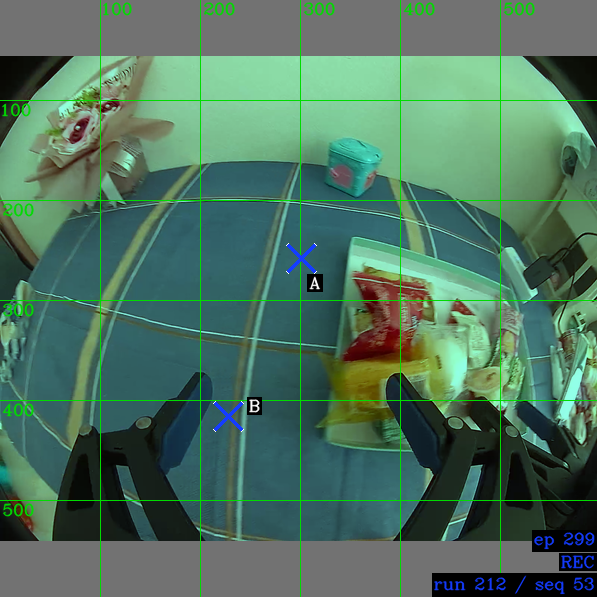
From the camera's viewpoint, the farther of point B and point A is point A.
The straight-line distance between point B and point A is twenty centimetres.
